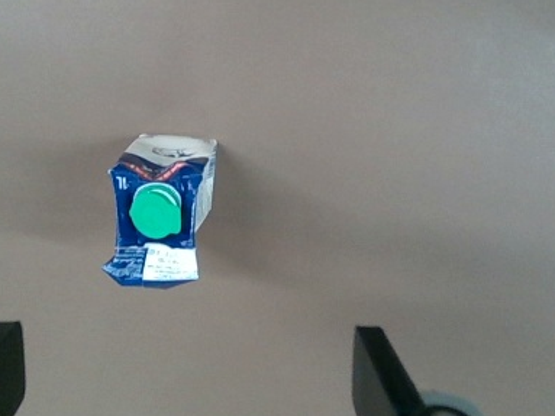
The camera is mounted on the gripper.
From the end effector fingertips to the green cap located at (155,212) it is 18 centimeters.
